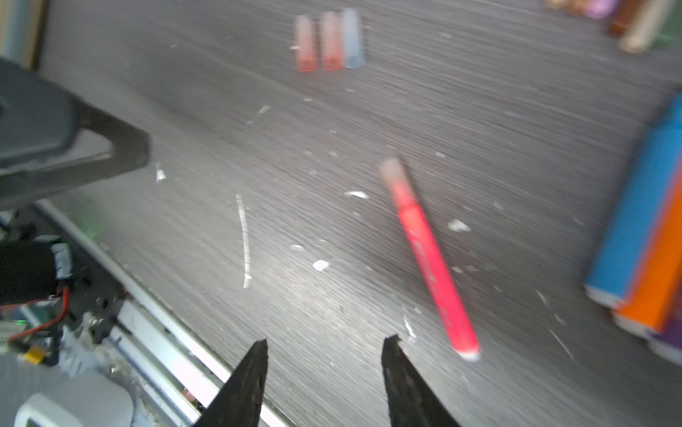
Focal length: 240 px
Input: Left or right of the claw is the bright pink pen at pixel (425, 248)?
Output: right
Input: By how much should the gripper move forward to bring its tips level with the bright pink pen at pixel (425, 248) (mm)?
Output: 74mm
